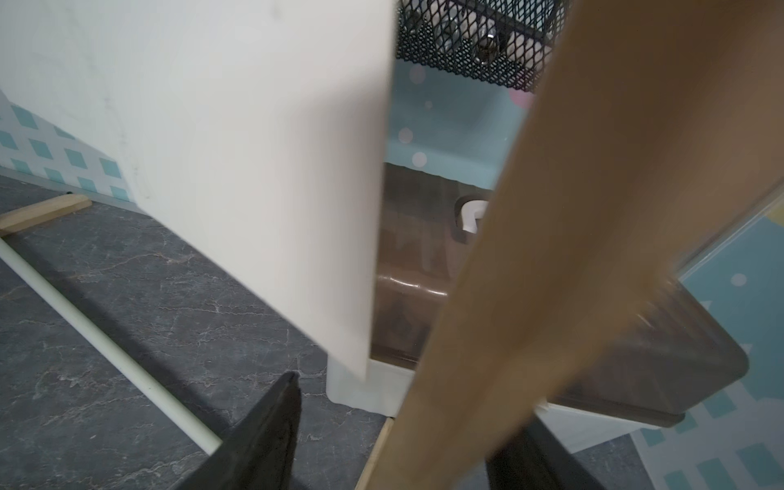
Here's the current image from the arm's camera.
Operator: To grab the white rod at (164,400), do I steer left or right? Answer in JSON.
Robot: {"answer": "left"}
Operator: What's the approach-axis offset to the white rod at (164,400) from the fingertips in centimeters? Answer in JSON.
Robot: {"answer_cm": 12.3}
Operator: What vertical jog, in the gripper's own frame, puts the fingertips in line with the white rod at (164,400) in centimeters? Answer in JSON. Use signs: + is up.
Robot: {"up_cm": -18.6}
